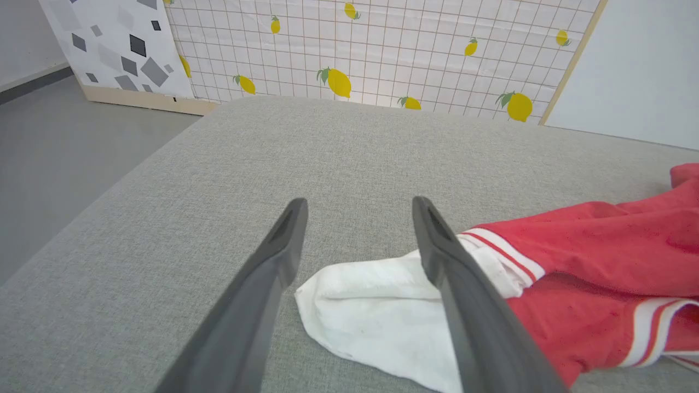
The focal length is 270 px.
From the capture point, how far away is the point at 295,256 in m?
0.087

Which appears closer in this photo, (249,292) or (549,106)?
(249,292)

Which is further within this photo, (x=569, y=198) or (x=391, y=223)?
(x=569, y=198)

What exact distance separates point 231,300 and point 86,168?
1.104 metres

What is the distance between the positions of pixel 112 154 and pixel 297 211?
109.7 cm

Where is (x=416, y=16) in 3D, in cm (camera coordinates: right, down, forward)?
(18.5, -49.8, 70.8)

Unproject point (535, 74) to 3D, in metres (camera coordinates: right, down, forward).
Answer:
(0.547, -0.360, 0.751)

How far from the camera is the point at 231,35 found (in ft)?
2.678

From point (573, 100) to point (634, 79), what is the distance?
0.633ft

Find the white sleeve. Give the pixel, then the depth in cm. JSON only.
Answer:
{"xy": [371, 311], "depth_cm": 16.0}

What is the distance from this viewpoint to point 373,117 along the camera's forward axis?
36.7 centimetres

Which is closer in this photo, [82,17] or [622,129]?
[82,17]

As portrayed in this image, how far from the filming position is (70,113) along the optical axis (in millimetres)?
1043

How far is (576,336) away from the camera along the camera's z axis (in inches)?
5.53

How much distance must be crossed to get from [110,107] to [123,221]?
1271 mm

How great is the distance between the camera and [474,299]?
0.064m

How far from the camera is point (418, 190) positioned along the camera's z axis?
0.245 m

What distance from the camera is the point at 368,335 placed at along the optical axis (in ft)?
0.507

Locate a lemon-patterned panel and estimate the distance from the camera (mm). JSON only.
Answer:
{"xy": [382, 48], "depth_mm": 778}
